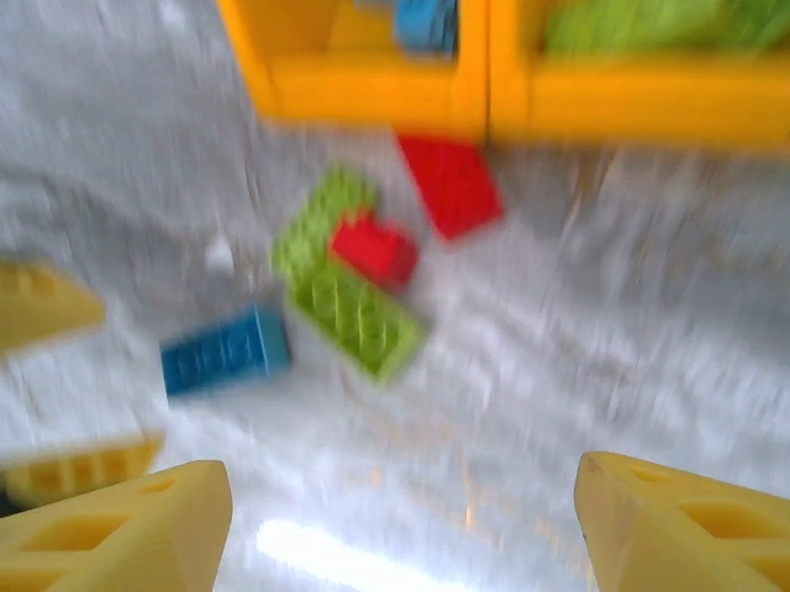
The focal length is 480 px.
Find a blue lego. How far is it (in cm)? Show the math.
Position in the image: (225, 349)
Endpoints: (161, 363), (286, 334)
Apparent size = sqrt((286 - 161)^2 + (363 - 334)^2) = 128 px
True size: about 6.8 cm
Distance = focal length * true size / apparent size = 480 * 6.8 / 128 = 25.5 cm
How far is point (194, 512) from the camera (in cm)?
8.0
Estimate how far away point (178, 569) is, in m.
0.074
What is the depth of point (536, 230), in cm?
21.8
